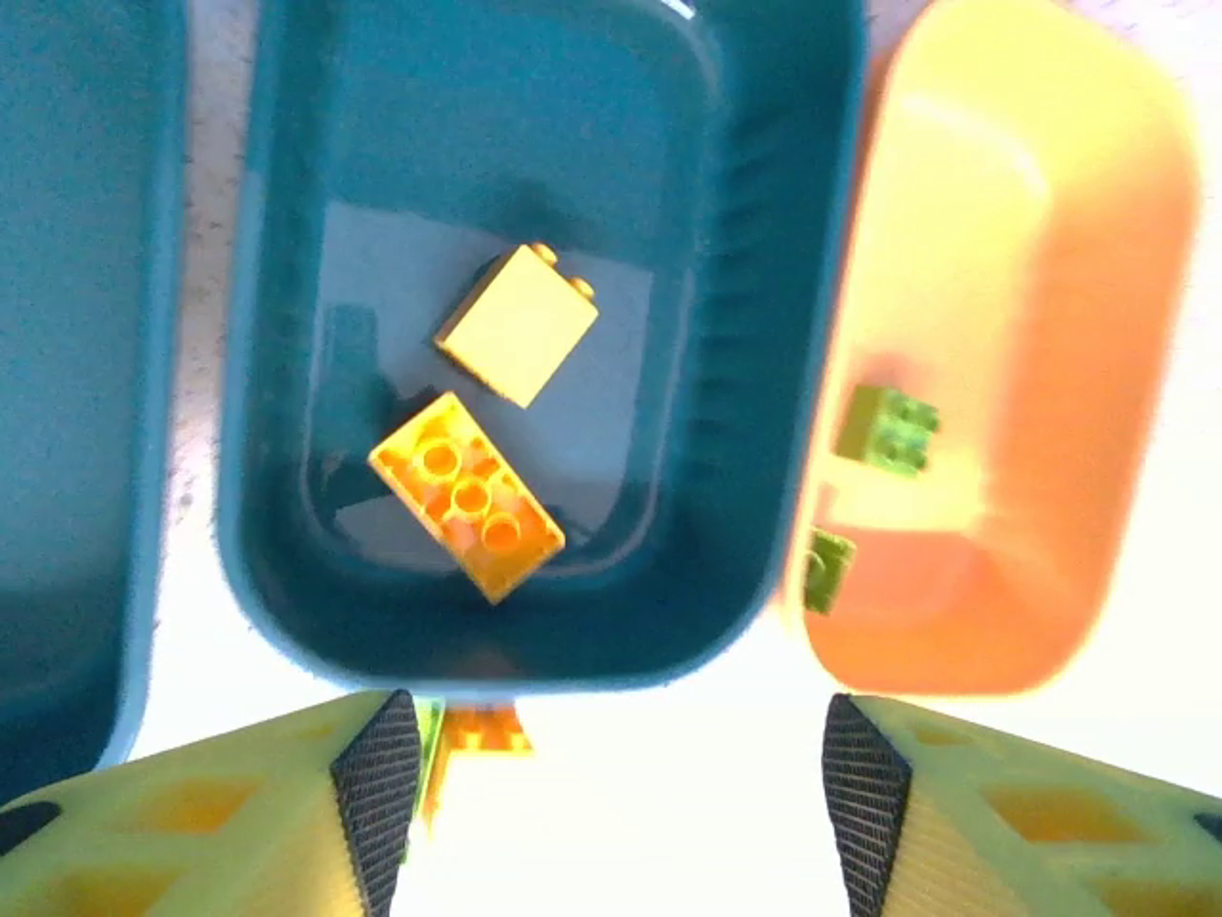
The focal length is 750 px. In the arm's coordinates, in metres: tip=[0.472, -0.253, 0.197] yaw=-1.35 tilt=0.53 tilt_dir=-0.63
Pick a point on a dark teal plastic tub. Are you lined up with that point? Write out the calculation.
Dark teal plastic tub: pixel (766, 287)
Spot straight below the gripper: (426, 508)
Gap right in the picture ≈ 0.112 m
Gap up in the picture ≈ 0.070 m
Picture right, in the arm's axes = (cos(yaw), sin(yaw)) = (cos(-1.35), sin(-1.35)) = (0.219, -0.976)
Picture up, in the arm's axes = (-sin(yaw), cos(yaw)) = (0.976, 0.219)
Move = gap right · picture right + gap up · picture up = 0.112 · (0.219, -0.976) + 0.070 · (0.976, 0.219) = (0.093, -0.094) m
New position = tip + move = (0.472, -0.253) + (0.093, -0.094) = (0.565, -0.347) m
Length of the move = √(0.093² + (-0.094)²) = 0.132 m
Lined up (within 0.02 m)? 0.132 ≥ 0.02, so no
